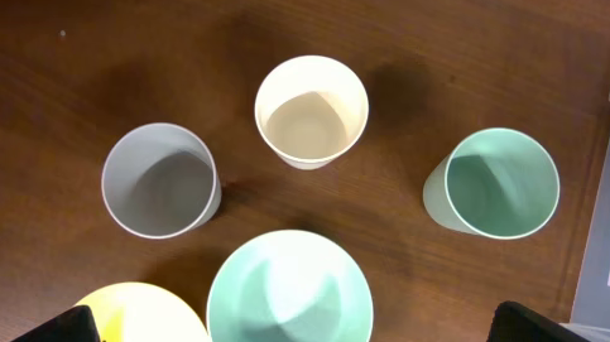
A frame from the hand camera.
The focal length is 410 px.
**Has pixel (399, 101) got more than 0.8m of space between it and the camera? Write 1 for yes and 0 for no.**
0

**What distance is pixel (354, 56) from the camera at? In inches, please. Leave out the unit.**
15.1

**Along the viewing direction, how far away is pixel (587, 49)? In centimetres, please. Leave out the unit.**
38.8

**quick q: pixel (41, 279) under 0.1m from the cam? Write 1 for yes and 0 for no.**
0

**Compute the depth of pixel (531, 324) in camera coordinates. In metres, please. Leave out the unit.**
0.081

